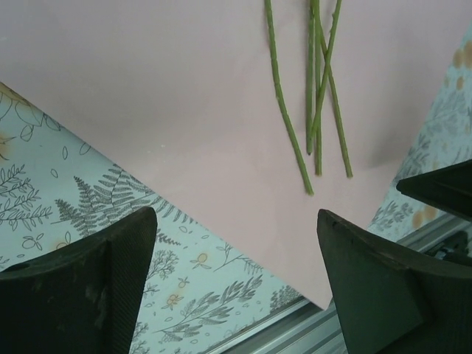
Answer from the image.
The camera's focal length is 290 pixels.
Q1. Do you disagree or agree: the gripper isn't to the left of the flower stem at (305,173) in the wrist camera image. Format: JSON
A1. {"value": "disagree"}

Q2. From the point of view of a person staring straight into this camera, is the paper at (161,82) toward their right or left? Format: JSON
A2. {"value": "right"}

